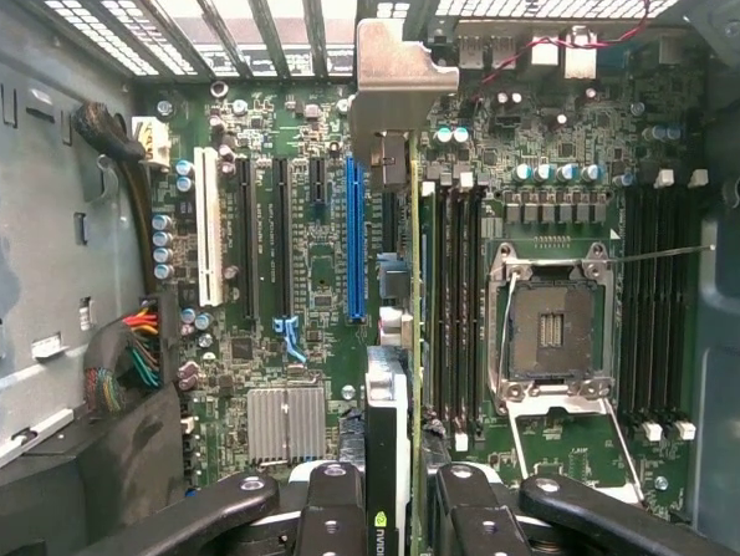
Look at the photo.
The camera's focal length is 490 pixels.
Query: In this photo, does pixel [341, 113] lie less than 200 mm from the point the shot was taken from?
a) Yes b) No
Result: b
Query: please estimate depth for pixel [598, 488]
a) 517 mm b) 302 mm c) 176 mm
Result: b
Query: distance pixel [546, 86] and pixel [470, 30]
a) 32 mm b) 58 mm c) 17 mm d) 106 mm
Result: b
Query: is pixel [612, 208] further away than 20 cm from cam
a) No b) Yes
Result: b
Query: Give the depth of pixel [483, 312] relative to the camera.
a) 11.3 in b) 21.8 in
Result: a
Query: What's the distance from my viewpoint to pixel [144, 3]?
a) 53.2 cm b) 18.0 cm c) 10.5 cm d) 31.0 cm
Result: b
